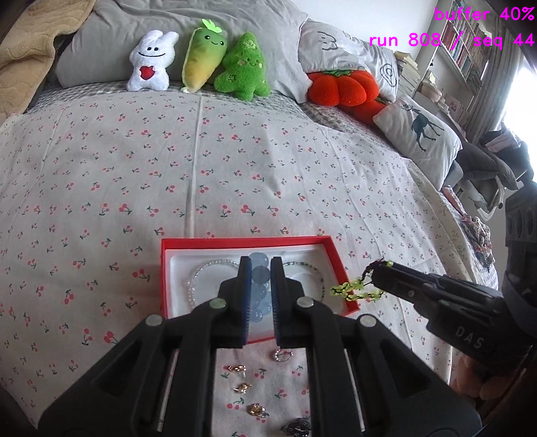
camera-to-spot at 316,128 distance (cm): 46
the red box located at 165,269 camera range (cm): 15
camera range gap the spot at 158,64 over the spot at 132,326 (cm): 23
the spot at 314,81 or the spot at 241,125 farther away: spot at 314,81
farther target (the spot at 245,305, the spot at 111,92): spot at 111,92
